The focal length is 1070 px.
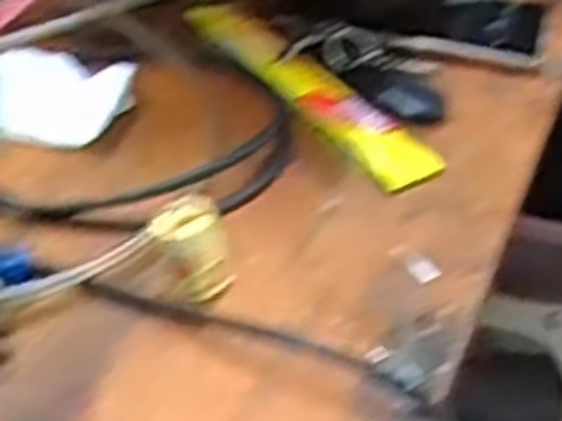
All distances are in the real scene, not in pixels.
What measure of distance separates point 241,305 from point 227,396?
0.052 meters

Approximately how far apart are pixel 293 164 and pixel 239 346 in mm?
135

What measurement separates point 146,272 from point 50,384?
72 millimetres

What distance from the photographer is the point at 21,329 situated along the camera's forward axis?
0.448 meters

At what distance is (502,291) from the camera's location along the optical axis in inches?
36.34

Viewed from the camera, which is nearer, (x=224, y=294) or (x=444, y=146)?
(x=224, y=294)

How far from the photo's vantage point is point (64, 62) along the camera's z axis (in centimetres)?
58.4

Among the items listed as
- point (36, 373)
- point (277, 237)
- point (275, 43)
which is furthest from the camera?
point (275, 43)

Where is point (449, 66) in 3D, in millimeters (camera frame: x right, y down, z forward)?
(99, -85, 629)

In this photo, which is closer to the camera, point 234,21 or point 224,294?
point 224,294

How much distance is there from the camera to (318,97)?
58.6cm

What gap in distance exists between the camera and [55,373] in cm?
43.0

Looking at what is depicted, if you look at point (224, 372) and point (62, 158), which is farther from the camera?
point (62, 158)

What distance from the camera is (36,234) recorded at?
49.7 cm

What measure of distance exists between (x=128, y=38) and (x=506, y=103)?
0.707ft

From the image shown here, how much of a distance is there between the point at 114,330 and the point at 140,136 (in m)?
0.143

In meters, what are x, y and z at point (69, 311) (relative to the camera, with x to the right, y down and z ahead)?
(-0.090, 0.043, 0.458)

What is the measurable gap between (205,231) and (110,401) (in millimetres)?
82

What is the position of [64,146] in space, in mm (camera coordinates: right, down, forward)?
(-110, -32, 548)

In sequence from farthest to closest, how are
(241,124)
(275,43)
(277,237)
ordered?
(275,43), (241,124), (277,237)

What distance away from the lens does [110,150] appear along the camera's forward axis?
0.555 m

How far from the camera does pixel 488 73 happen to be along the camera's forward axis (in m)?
0.622

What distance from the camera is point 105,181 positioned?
1.774ft
